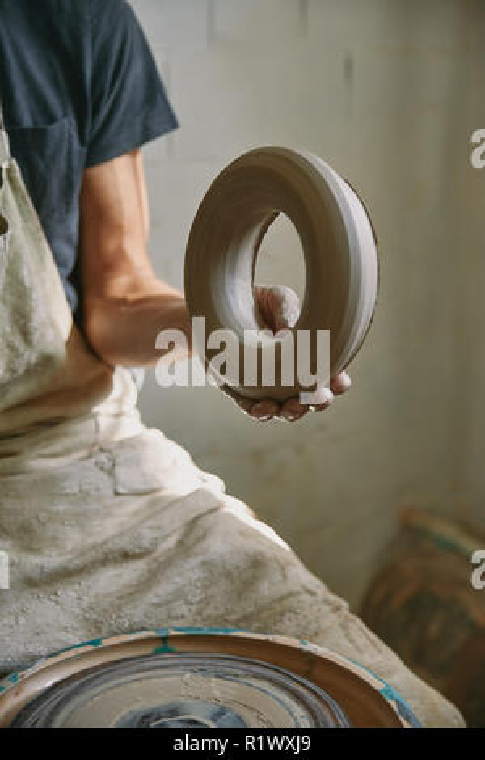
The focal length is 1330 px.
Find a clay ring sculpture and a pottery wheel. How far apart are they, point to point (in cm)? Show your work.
Clay ring sculpture: at (320, 244), depth ≈ 129.0 cm
Pottery wheel: at (185, 696), depth ≈ 118.9 cm
Difference across the image ≈ 43.2 cm
Depth difference = 129.0 − 118.9 = 10.1 cm
Distance = √(difference across the image² + depth difference²) = √(43.2² + 10.1²) = 44.4 cm
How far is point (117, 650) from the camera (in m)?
1.25
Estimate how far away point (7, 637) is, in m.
1.29
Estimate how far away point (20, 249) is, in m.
1.55
